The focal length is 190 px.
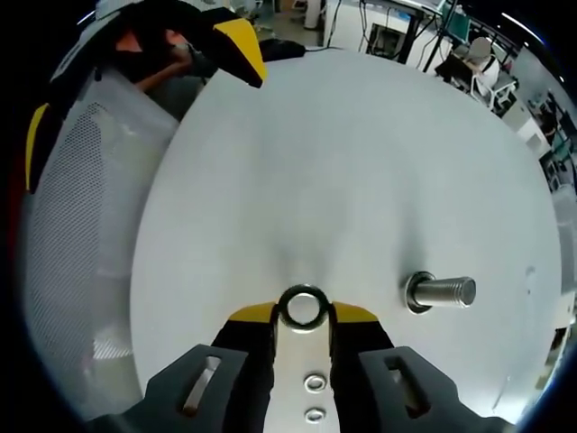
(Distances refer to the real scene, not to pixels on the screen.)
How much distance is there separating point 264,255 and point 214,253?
43mm

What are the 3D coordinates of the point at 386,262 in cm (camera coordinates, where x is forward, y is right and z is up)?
(14.2, 7.3, -3.5)

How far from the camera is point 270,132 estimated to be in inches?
7.33

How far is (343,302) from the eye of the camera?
13.3cm

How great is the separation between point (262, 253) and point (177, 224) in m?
0.09

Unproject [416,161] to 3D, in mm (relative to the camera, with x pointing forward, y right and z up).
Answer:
(176, 133, 65)

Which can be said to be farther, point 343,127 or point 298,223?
point 343,127

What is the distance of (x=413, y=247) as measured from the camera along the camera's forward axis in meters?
0.15

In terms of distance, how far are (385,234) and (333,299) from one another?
0.227 feet

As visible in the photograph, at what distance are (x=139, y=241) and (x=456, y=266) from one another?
1.079 feet

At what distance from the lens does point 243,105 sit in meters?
0.20

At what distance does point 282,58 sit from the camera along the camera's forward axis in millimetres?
249

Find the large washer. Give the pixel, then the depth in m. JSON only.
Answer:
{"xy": [304, 290], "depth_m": 0.121}

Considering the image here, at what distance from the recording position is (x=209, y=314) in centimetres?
13.0

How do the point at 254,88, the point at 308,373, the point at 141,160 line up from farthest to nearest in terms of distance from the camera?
the point at 254,88
the point at 141,160
the point at 308,373

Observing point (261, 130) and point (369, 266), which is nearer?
point (369, 266)

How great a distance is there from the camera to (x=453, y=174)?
0.567ft

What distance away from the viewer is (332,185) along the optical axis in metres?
0.17

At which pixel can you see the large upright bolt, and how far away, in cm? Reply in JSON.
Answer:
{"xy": [441, 290], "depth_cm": 9.0}
